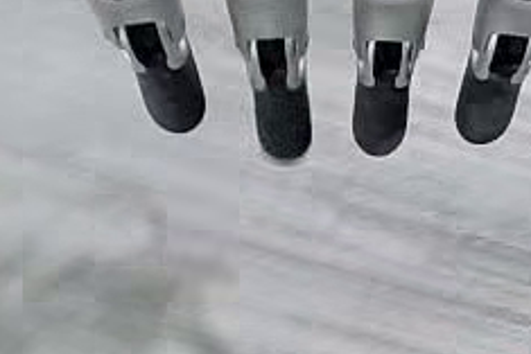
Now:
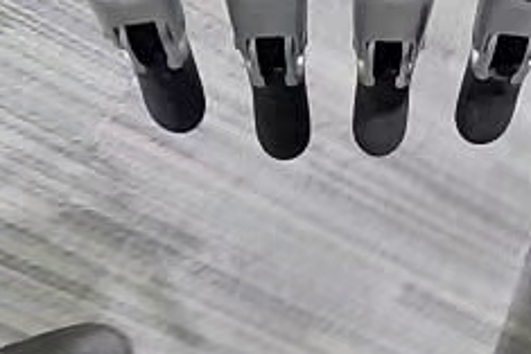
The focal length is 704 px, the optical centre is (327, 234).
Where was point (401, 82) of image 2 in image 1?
on the gripper
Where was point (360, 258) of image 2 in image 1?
out of view
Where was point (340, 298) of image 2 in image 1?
out of view
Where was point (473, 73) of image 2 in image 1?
on the gripper
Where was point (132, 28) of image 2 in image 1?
on the gripper
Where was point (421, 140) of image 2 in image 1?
out of view
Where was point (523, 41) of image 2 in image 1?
on the gripper
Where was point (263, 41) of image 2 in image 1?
on the gripper
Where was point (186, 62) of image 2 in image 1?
on the gripper
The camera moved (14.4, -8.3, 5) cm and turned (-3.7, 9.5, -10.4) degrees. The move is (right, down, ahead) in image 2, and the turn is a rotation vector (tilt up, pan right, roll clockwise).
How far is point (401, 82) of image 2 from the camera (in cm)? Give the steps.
In image 1: it moves with the camera, so can't triangulate
Depth by eye: about 17.1 cm
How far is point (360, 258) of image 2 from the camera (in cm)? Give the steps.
In image 1: out of view, so can't triangulate
Depth by eye: about 58.2 cm
